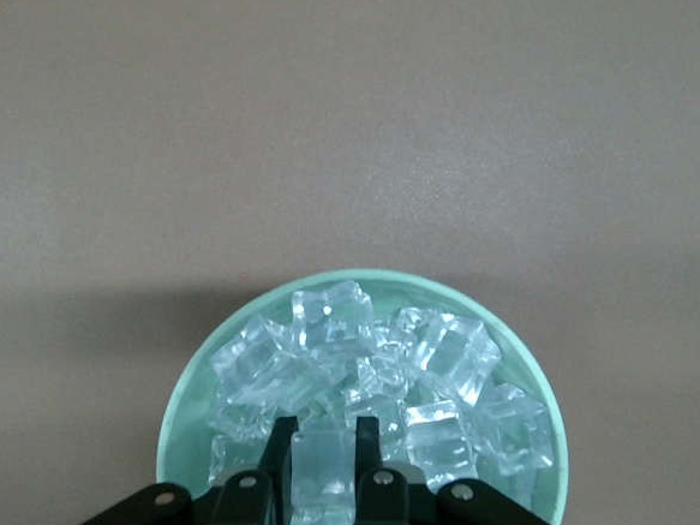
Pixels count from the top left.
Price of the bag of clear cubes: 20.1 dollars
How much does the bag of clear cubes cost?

The bag of clear cubes costs 20.1 dollars.

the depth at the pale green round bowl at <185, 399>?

15.1 centimetres

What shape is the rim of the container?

The rim is round.

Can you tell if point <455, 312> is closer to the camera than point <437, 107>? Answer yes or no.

Yes

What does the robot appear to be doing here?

It seems to be picking up or releasing a clear cube with its gripper.

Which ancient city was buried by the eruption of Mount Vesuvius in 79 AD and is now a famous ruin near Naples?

That city was Pompeii.

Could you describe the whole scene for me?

A pale green bowl full of clear, ice-like cubes sits on a plain greyish-brown surface. Two black gripper fingers reach in from the bottom of the view, with one of the cubes between them. The rest of the surface is empty.

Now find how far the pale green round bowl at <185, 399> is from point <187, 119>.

11.7 centimetres

